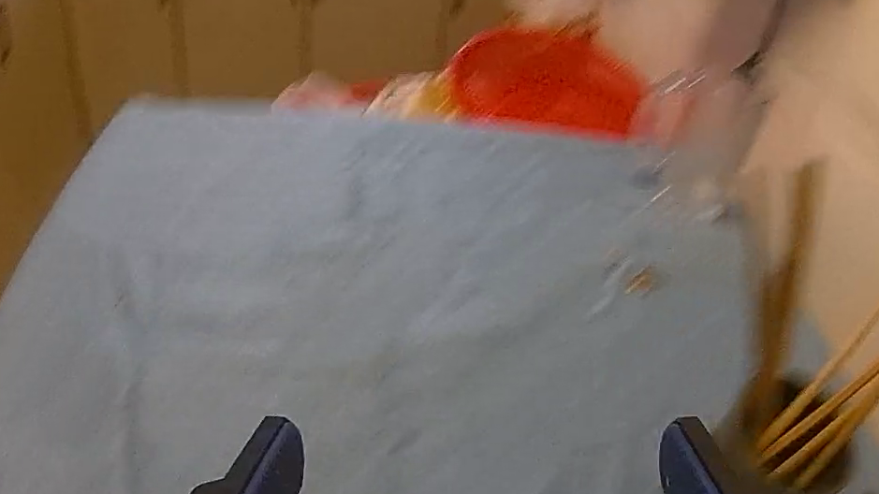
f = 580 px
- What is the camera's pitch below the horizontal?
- 40 deg
